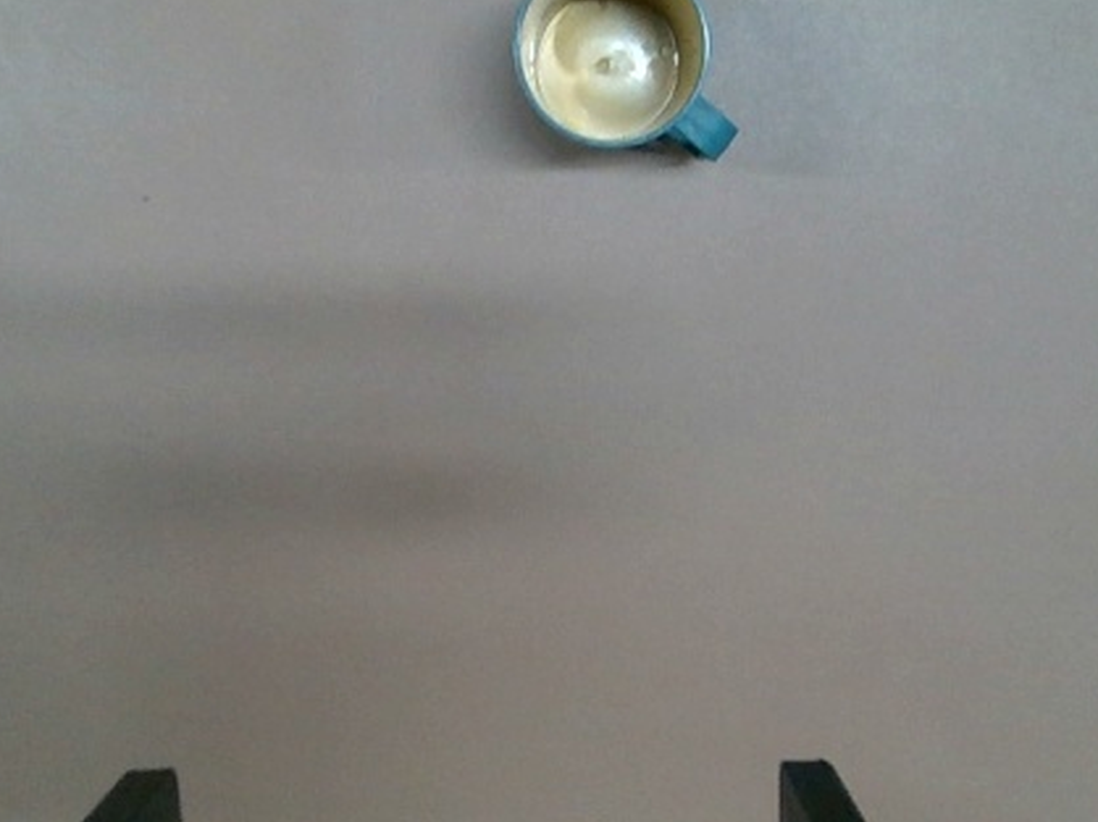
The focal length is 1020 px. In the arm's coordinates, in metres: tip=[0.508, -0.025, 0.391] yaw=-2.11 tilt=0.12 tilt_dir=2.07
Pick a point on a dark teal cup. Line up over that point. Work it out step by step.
Dark teal cup: pixel (613, 48)
Spot straight below the gripper: (571, 357)
Error right in the picture ≈ 0.022 m
Error up in the picture ≈ 0.160 m
Picture right, in the arm's axes = (cos(yaw), sin(yaw)) = (cos(-2.11), sin(-2.11)) = (-0.513, -0.858)
Picture up, in the arm's axes = (-sin(yaw), cos(yaw)) = (0.858, -0.513)
Move = error right × picture right + error up × picture up = 0.022 × (-0.513, -0.858) + 0.160 × (0.858, -0.513) = (0.126, -0.101) m
Target = tip + move = (0.508, -0.025) + (0.126, -0.101) = (0.634, -0.126) m
Distance to move = √(0.126² + (-0.101)²) = 0.161 m
Lined up before the move (within 0.02 m)? 0.161 ≥ 0.02, so no
